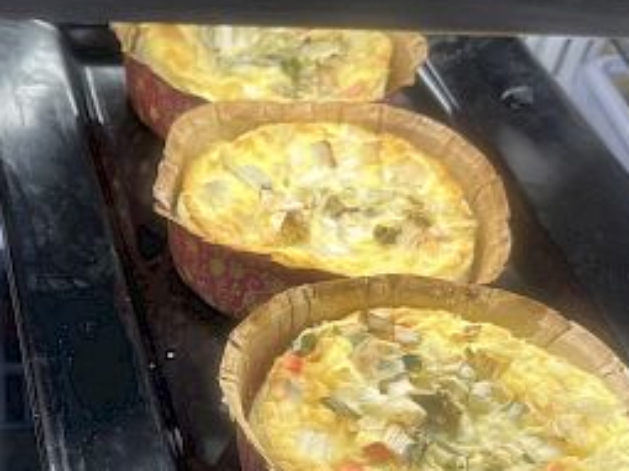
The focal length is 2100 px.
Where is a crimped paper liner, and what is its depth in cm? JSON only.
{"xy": [272, 272], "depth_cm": 63.9}
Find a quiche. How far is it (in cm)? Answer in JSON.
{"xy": [324, 198], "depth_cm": 68.1}
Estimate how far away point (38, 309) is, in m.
0.628
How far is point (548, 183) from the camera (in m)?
0.690
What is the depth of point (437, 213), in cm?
67.9
